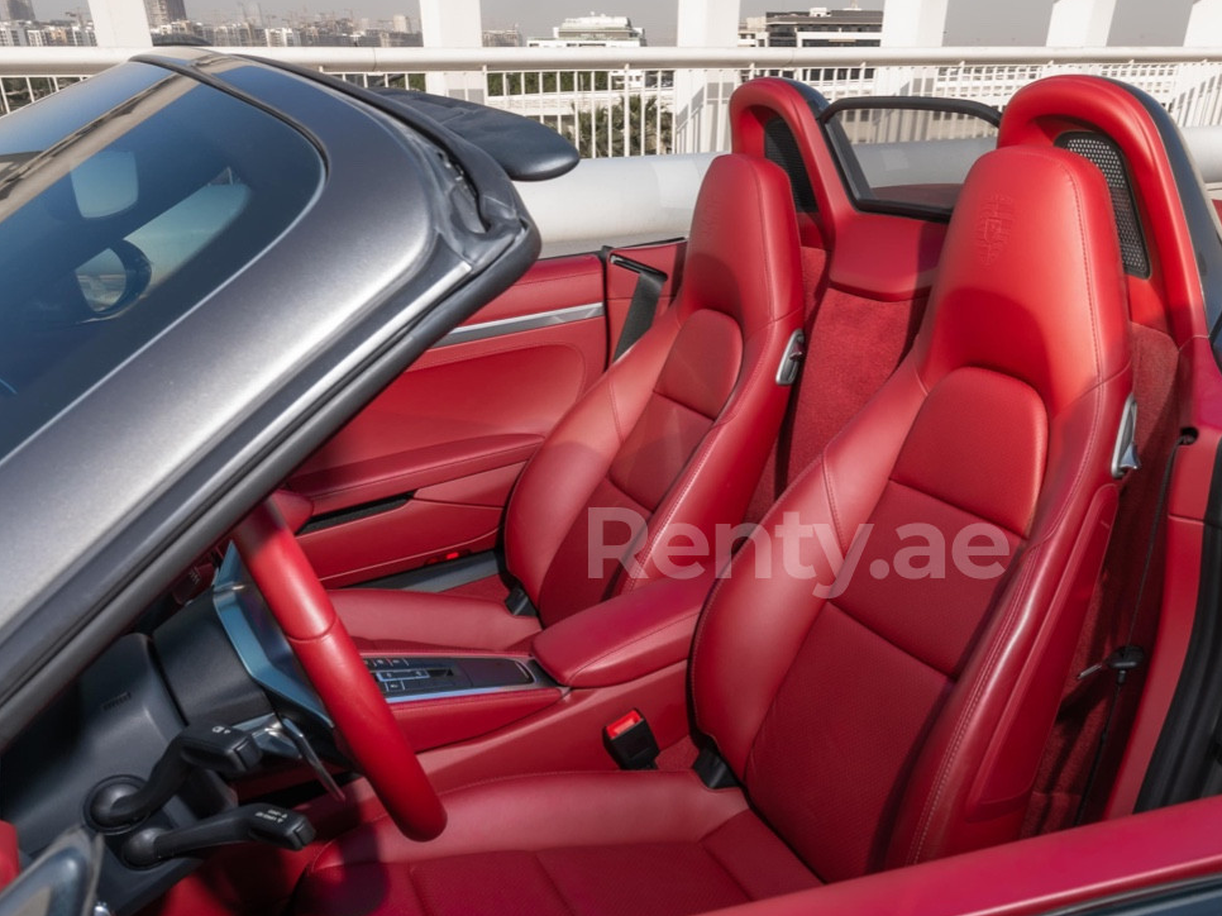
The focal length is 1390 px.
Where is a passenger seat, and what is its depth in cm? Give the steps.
Location: (638, 440)
Edge pixels: (435, 652), (797, 225)
Size in pixels = √((797 - 435)² + (652 - 225)²) = 560 px
Physical size ≈ 73.2 cm
Distance = focal length × physical size / size in pixels = 1390 × 73.2 / 560 = 181.7 cm
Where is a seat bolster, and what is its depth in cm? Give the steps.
Location: (1018, 656)
Edge pixels: (936, 858), (1126, 372)
Size in pixels = √((1126 - 936)² + (858 - 372)²) = 522 px
Physical size ≈ 44.2 cm
Distance = focal length × physical size / size in pixels = 1390 × 44.2 / 522 = 117.7 cm
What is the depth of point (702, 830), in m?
1.402
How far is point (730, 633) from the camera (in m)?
1.417
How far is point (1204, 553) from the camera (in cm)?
119.9
